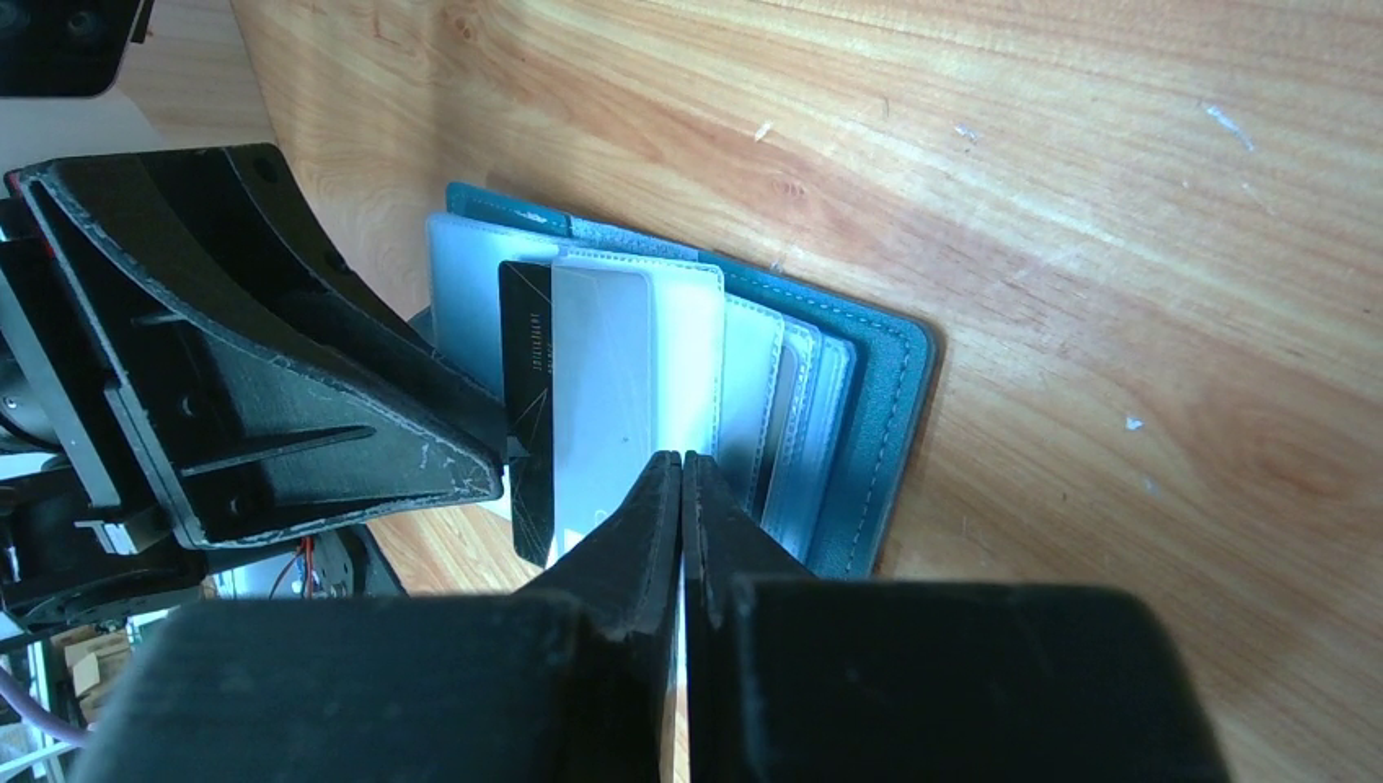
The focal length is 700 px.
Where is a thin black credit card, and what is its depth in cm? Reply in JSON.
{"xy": [525, 278], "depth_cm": 17.4}
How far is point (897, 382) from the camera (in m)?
0.121
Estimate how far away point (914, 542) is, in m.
0.129
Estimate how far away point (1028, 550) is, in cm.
11.3
